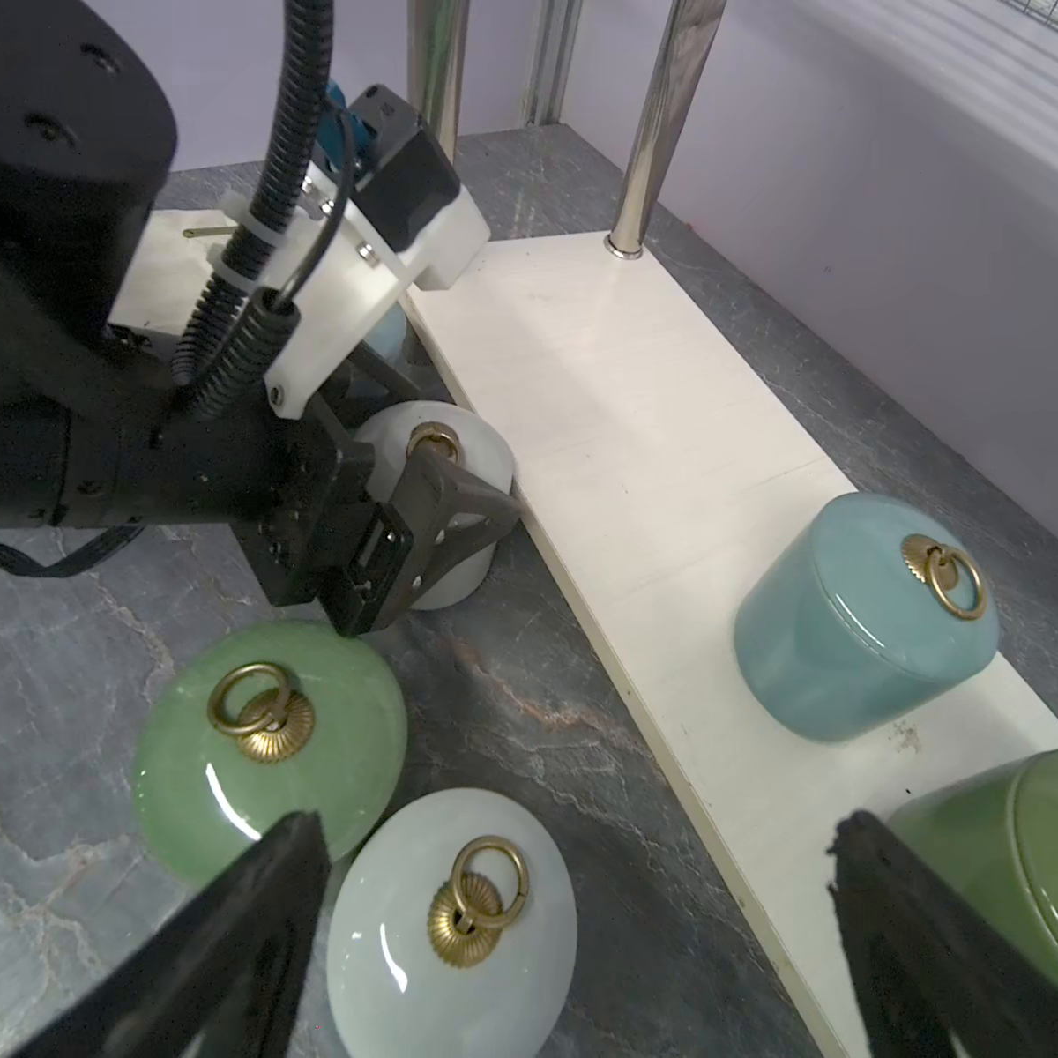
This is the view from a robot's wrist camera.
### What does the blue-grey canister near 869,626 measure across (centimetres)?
9.8 cm

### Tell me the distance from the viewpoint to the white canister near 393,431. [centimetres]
23.8 cm

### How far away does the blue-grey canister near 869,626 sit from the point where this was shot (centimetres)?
20.6 cm

